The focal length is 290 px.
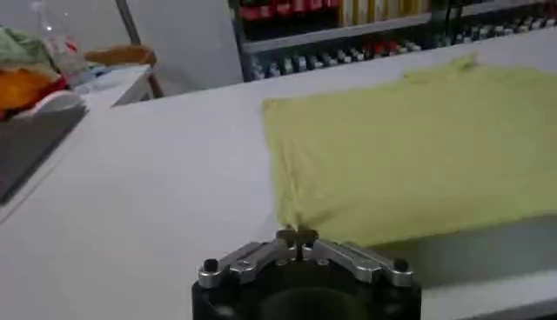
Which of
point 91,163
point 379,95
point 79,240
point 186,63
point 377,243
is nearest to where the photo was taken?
point 377,243

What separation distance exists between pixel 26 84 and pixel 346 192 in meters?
0.888

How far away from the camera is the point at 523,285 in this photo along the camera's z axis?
21.8 centimetres

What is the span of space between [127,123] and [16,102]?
395 mm

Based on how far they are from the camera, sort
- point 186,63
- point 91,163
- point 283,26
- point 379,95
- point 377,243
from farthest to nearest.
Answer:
point 186,63, point 283,26, point 379,95, point 91,163, point 377,243

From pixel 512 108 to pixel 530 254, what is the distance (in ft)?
0.907

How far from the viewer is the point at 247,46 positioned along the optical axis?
1303 mm

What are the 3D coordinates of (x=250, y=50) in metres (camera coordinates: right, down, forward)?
(-0.135, -0.520, 1.322)

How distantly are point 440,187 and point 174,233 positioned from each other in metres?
0.294

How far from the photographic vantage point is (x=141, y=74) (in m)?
0.891

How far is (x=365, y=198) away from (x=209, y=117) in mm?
353

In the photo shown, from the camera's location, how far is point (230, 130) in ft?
1.622

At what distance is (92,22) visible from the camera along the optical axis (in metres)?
1.685

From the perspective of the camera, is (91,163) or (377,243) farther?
(91,163)

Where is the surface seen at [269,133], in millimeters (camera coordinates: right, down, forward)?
(-16, -47, 455)

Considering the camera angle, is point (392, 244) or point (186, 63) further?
point (186, 63)

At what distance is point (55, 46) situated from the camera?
2.386 feet

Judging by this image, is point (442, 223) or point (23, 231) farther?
point (23, 231)

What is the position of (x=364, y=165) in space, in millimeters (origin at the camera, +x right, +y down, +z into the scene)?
(106, 3, 358)

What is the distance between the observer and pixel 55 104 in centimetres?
69.1

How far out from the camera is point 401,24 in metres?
1.332

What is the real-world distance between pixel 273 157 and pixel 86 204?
0.256 m

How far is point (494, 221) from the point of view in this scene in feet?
0.848
